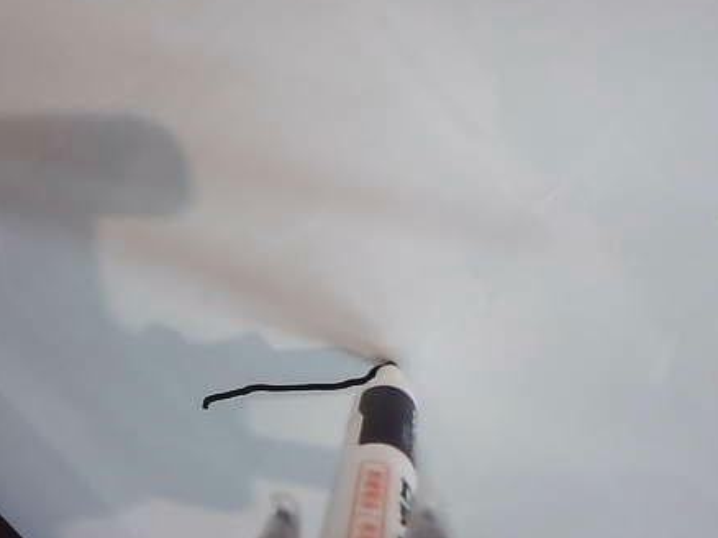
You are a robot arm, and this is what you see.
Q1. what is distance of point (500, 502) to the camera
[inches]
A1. About 8.4 in from the camera.

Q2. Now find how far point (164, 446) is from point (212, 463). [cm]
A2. ~1.9 cm

